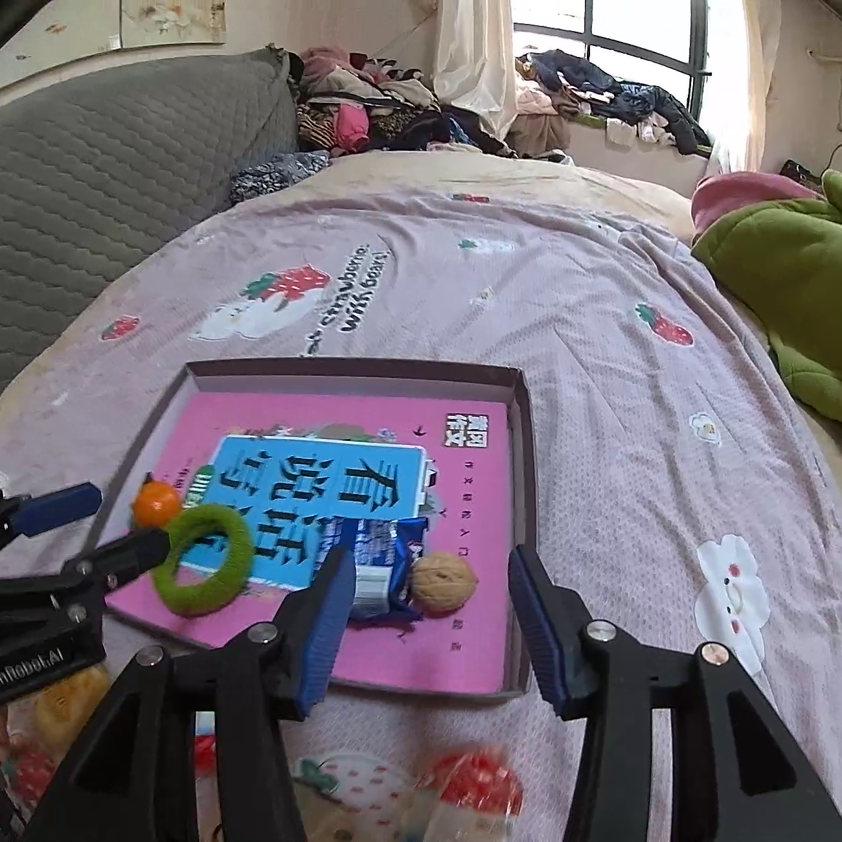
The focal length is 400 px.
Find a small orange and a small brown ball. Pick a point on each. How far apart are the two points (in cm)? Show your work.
Small orange: pixel (155, 504), depth ≈ 22.0 cm
Small brown ball: pixel (443, 580), depth ≈ 19.5 cm
Offset across the image ≈ 19.6 cm
Depth offset = 22.0 - 19.5 = 2.5 cm
Total distance = sqrt(offset across the image^2 + depth offset^2) = sqrt(19.6^2 + 2.5^2) = 19.8 cm
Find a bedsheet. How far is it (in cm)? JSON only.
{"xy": [692, 515], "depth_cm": 23.8}
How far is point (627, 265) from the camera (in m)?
0.462
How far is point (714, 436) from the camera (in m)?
0.281
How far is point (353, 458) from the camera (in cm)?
27.7
